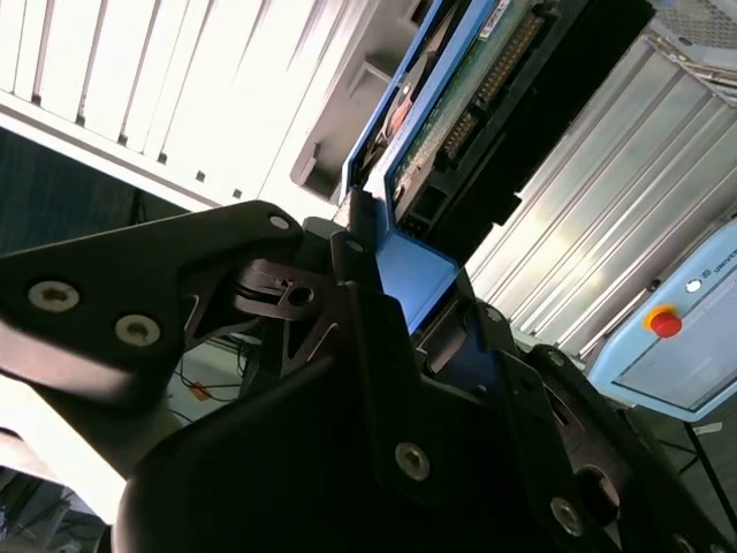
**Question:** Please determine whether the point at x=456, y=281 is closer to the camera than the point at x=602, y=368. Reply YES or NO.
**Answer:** YES

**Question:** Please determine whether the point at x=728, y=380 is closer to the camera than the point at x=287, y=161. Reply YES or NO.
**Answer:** NO

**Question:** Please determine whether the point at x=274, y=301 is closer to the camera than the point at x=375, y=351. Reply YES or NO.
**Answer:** NO

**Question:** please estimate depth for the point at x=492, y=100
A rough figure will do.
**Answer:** approximately 11 cm

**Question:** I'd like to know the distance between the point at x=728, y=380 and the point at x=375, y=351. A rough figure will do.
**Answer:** approximately 72 cm

